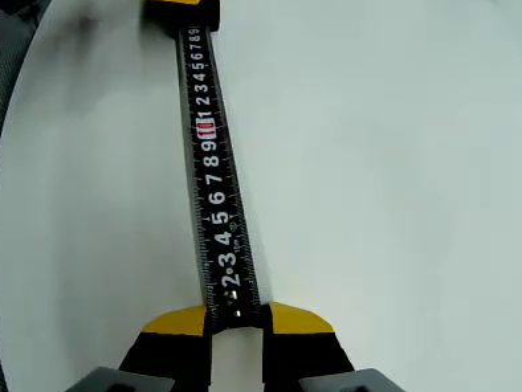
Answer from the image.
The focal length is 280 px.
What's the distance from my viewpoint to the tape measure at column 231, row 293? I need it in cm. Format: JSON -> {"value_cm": 10.8}
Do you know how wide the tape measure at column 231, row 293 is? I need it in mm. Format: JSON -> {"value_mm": 22}
